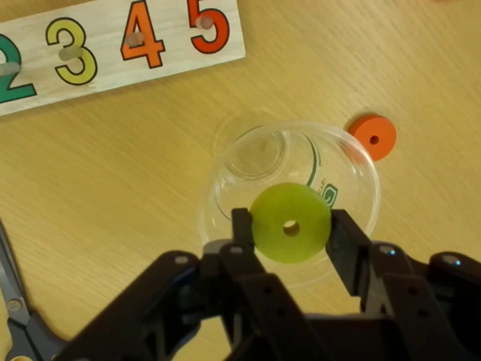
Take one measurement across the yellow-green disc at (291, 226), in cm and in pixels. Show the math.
Real span ≈ 3.7 cm
Edge pixels: (287, 182), (296, 263)
Span in the image = √((296 - 287)² + (263 - 182)²) = 81 px
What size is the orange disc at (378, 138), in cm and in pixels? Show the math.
Real span ≈ 3.8 cm
Edge pixels: (359, 115), (390, 151)
Span in the image = √((390 - 359)² + (151 - 115)²) = 48 px
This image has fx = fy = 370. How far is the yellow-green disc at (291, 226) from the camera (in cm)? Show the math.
Distance = focal length · real span / span in the image = 370 · 3.7 / 81 = 16.9 cm
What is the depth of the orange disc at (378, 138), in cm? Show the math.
Distance = focal length · real span / span in the image = 370 · 3.8 / 48 = 29.3 cm
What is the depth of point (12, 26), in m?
0.23
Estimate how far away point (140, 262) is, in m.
0.32
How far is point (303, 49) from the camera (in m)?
0.26
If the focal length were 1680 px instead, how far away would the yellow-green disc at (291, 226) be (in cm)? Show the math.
Distance = focal length · real span / span in the image = 1680 · 3.7 / 81 = 76.7 cm
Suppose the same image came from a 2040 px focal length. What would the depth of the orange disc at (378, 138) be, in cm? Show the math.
Distance = focal length · real span / span in the image = 2040 · 3.8 / 48 = 161.5 cm
